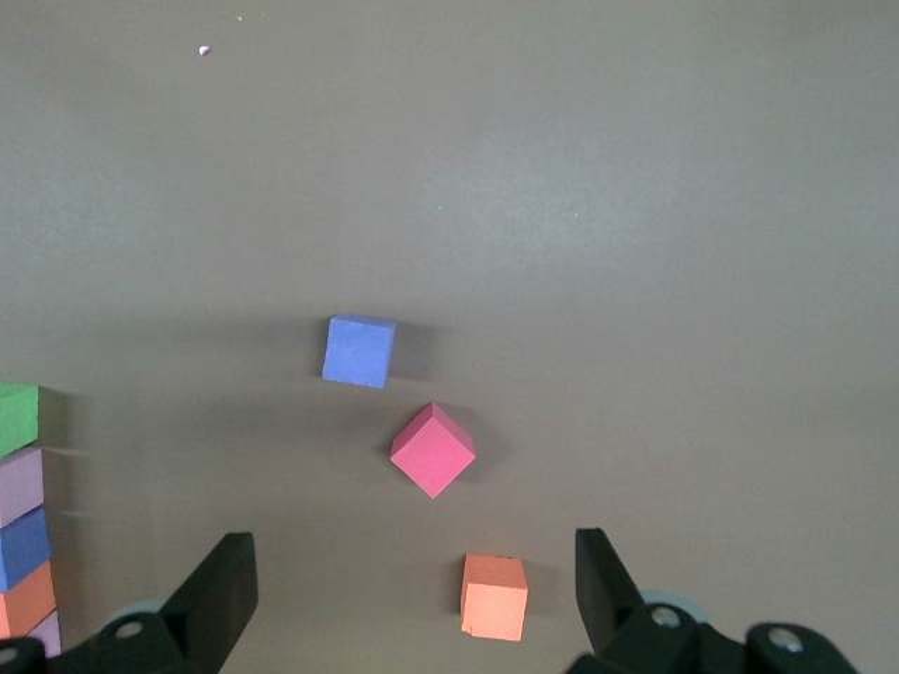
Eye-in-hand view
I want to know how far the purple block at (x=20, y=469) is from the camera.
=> Approximately 21 inches.
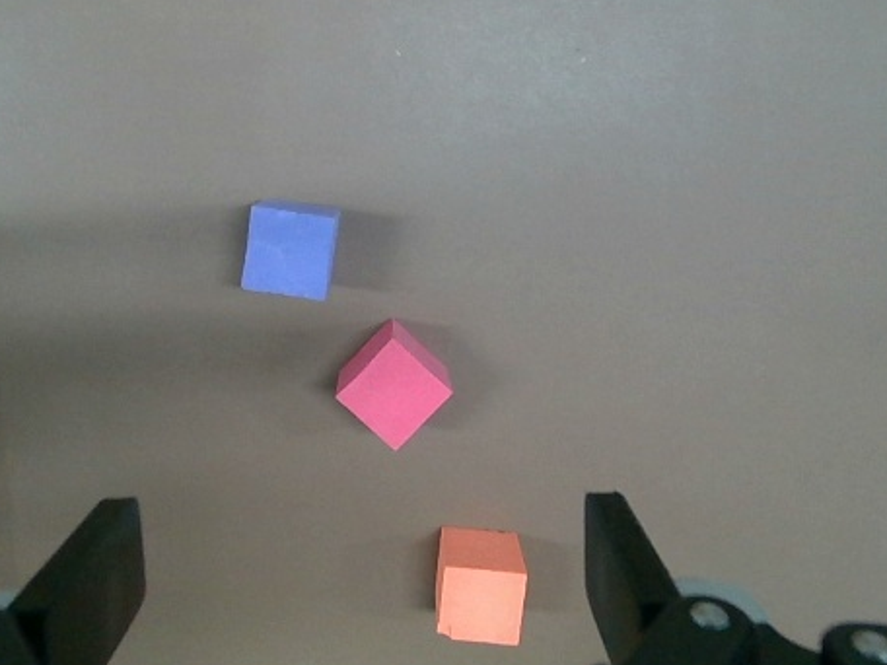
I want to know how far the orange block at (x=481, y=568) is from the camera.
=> Approximately 22 inches.
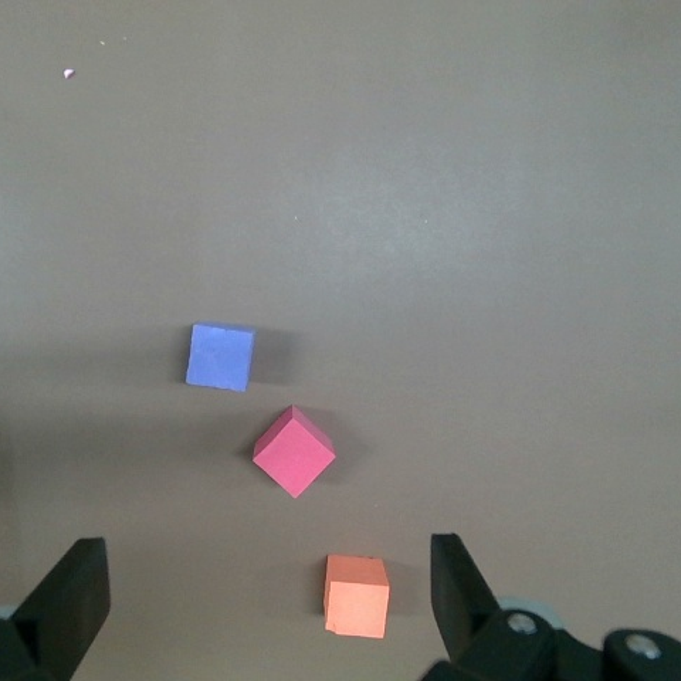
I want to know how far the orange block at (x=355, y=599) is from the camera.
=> Approximately 22 inches.
